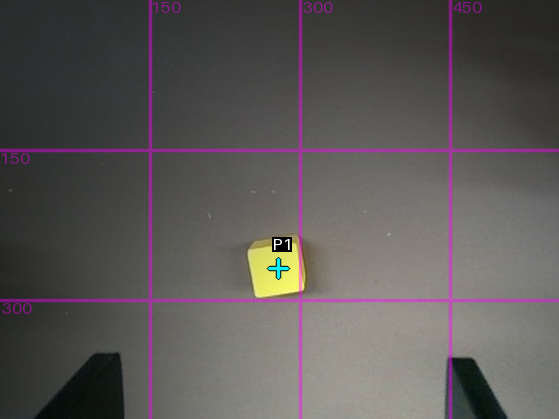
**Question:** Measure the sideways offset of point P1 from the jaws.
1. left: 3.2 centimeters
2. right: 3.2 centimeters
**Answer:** 1.

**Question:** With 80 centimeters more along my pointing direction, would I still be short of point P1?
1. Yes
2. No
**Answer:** 2.

